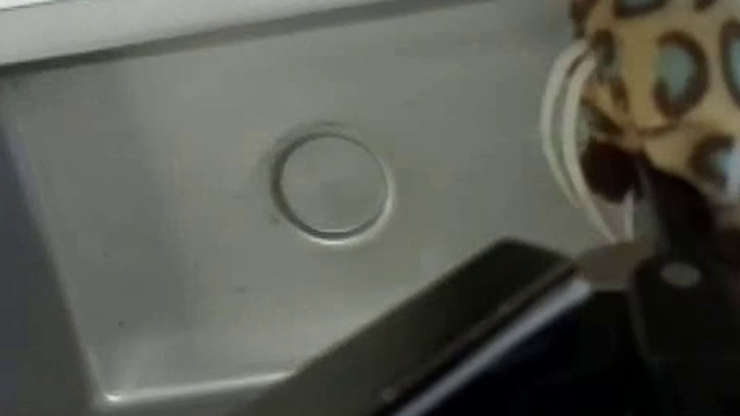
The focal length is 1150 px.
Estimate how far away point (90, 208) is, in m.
0.409
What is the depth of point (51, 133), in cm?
39.9
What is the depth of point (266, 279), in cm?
41.8
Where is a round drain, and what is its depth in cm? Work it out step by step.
Location: (333, 183)
Endpoints: (278, 156), (382, 216)
Span in pixels = √((382 - 278)² + (216 - 156)²) = 120 px
True span ≈ 4.2 cm
Distance = focal length · true span / span in pixels = 1150 · 4.2 / 120 = 40.2 cm
